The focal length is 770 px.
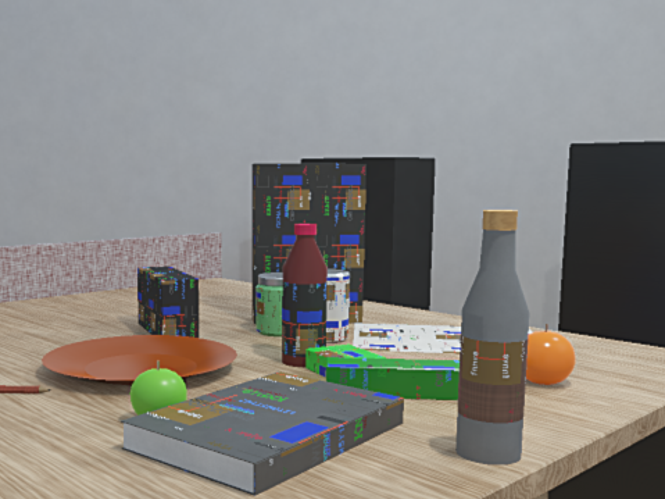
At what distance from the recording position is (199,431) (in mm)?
697

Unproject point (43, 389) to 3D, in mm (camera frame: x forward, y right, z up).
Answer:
(890, -346, -168)

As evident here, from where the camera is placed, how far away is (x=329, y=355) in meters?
1.015

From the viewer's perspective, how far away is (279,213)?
134.3 centimetres

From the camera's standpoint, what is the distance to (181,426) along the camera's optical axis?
2.333ft

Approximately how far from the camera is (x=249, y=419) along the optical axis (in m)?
0.739

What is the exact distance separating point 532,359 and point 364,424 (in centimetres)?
30.9

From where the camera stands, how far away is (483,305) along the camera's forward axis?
71.5cm

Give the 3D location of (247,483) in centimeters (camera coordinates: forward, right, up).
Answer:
(63.4, -7.0, -19.5)

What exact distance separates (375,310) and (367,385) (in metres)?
0.602

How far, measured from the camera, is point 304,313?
41.38 inches

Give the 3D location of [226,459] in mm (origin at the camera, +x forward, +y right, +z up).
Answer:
(646, -89, -179)

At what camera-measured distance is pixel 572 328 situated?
2.472 m

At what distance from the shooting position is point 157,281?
3.916 ft
